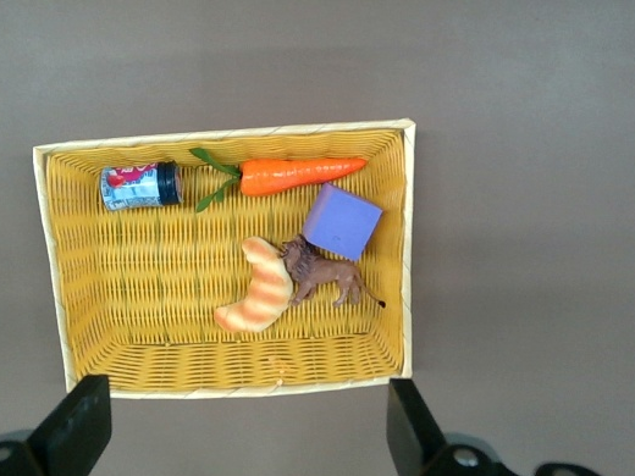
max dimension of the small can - 82 mm
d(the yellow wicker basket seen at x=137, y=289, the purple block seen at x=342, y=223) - 260 mm
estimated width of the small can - 43 mm
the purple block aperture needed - 68 mm
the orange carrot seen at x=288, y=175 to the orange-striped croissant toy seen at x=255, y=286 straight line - 135 mm
